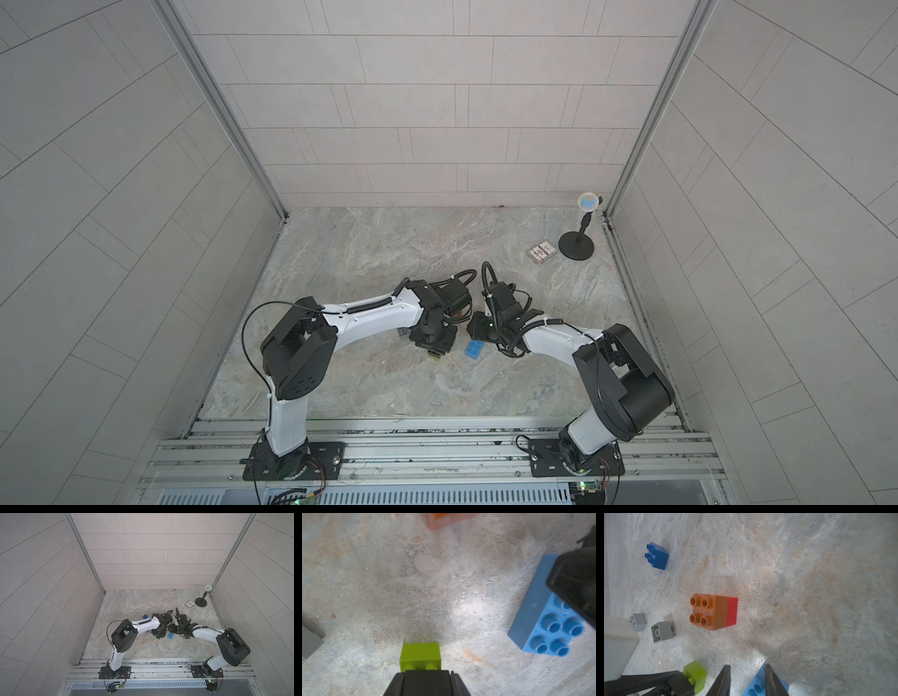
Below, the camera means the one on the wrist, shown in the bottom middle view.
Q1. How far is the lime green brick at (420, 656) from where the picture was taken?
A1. about 0.094 m

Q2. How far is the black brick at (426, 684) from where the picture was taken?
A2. about 0.077 m

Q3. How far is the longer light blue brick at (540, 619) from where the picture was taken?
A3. about 0.094 m

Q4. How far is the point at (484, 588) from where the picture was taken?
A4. about 0.099 m

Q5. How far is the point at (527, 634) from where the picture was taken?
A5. about 0.099 m

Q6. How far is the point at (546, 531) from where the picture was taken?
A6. about 0.091 m

